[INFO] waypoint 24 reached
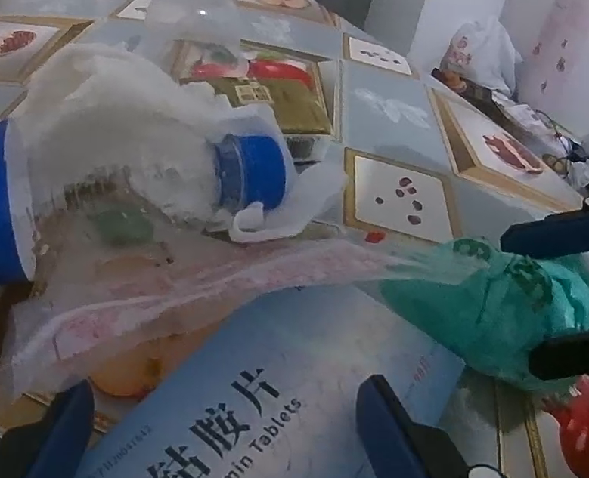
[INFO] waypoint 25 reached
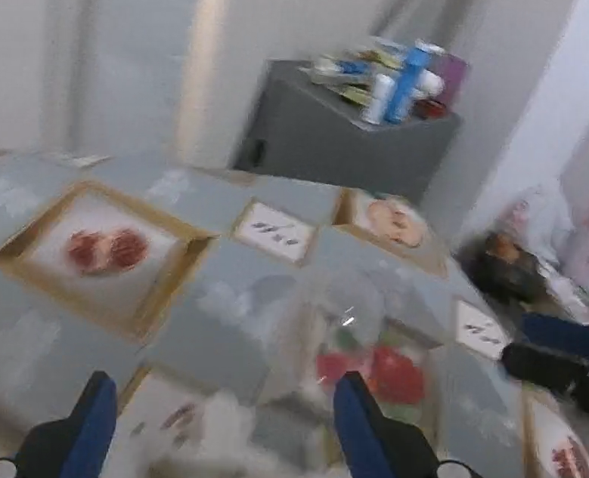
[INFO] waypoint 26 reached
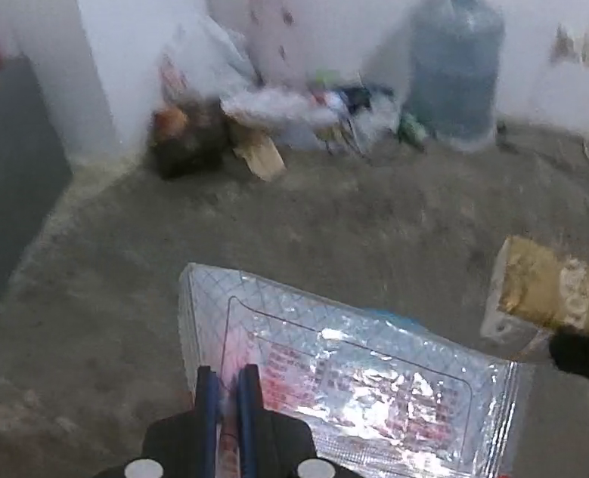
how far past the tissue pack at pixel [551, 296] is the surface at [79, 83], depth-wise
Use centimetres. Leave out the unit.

88

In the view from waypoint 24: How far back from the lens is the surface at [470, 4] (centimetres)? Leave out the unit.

135

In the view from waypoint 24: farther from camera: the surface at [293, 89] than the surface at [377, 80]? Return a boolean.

false

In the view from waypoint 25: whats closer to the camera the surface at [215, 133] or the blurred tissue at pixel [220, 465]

blurred tissue at pixel [220, 465]

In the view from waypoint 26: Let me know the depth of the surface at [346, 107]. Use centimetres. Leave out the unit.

118

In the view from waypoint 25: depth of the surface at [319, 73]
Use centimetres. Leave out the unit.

101

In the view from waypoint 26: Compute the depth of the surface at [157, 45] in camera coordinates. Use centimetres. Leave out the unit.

119

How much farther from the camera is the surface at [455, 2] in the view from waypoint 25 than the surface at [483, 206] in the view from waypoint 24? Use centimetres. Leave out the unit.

104

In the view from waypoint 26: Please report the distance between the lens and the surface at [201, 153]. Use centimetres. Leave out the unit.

109

